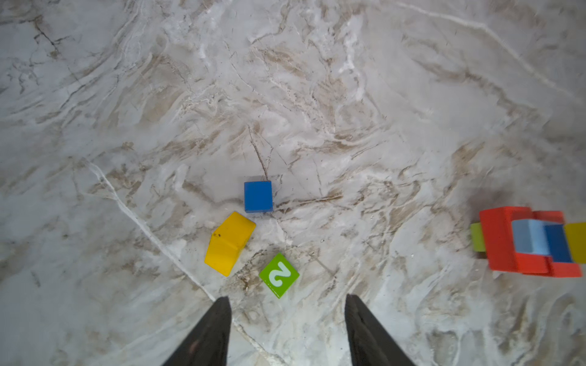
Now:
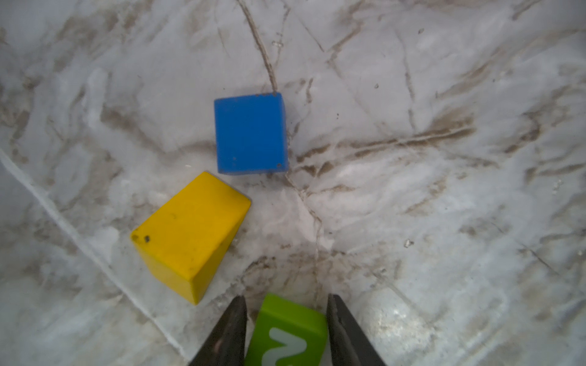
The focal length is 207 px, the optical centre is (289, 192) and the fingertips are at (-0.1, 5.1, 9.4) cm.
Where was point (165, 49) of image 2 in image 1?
[218, 158]
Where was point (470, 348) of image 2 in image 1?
[349, 285]
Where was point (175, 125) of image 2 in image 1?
[220, 190]
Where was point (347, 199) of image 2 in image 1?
[297, 223]
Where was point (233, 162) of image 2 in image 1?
[251, 207]
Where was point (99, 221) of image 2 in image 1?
[175, 236]
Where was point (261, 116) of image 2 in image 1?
[263, 189]
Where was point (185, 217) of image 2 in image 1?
[231, 228]
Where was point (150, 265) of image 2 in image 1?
[207, 254]
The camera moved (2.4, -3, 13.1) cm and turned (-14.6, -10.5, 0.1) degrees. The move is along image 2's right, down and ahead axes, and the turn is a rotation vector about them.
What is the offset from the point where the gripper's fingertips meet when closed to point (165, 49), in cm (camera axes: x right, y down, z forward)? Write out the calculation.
Same point in image 1: (218, 158)
Lens distortion: small
Without the rotation = (218, 158) rotated by (14.6, 10.5, -0.1) degrees = (255, 103)
Parallax in x = 255 - 165 = 90 px
Pixels from centre = 255 - 289 = -34 px
Depth = (focal length * move right - pixels from centre * move ahead) / parallax = (207 * 2.4 - (-34) * 13.1) / 90 = (496.8 - (-445.4)) / 90 = 942.2 / 90 = 10.5 cm
Right of the camera: about -6.3 cm
Down from the camera: about -6.8 cm
From the fingertips = (right, down, depth) - fingertips = (-6.3, -6.8, 10.5) - (-0.1, 5.1, 9.4) = (-6.2, -11.9, 1.1) cm
Between the fingers? no
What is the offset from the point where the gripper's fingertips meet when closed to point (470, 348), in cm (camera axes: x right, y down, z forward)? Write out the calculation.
Same point in image 1: (349, 285)
Lens distortion: small
Without the rotation = (349, 285) rotated by (14.6, 10.5, -0.1) degrees = (386, 231)
Parallax in y = 231 - 348 = -117 px
Pixels from centre = 231 - 192 = 39 px
Depth = (focal length * move down - pixels from centre * move ahead) / parallax = (207 * (-3) - 39 * 13.1) / (-117) = (-621 - 510.9) / (-117) = -1131.9 / (-117) = 9.7 cm
Right of the camera: about 8.5 cm
Down from the camera: about 6.8 cm
From the fingertips = (right, down, depth) - fingertips = (8.5, 6.8, 9.7) - (-0.1, 5.1, 9.4) = (8.6, 1.7, 0.3) cm
Between the fingers? no
